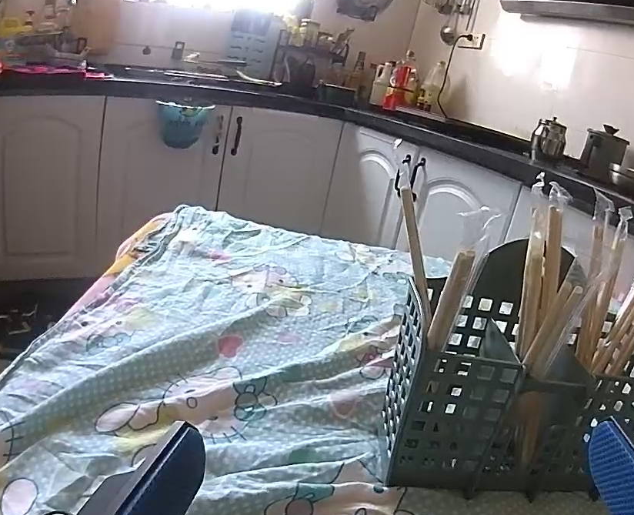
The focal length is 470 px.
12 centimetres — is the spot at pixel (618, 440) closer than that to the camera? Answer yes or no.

Yes.

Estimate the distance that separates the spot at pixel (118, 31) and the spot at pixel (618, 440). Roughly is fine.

Around 207 centimetres.

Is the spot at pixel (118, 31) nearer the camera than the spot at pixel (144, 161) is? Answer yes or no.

No.

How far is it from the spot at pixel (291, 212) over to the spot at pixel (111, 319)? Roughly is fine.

Around 133 centimetres.

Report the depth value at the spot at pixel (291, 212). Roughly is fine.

Around 171 centimetres.

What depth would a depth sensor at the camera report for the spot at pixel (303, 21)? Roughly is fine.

Around 191 centimetres.

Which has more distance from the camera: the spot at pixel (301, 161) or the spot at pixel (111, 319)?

The spot at pixel (301, 161).

